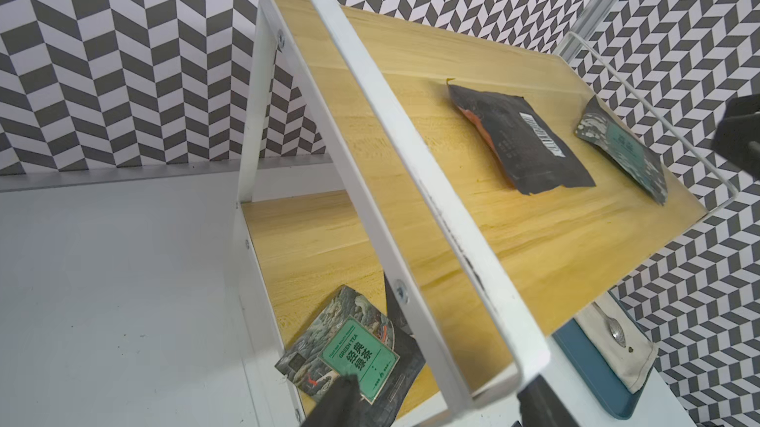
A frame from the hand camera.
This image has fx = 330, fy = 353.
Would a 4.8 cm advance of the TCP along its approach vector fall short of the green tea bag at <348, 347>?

Yes.

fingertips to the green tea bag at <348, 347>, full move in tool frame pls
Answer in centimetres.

4.8 cm left / 11.8 cm down / 10.1 cm forward.

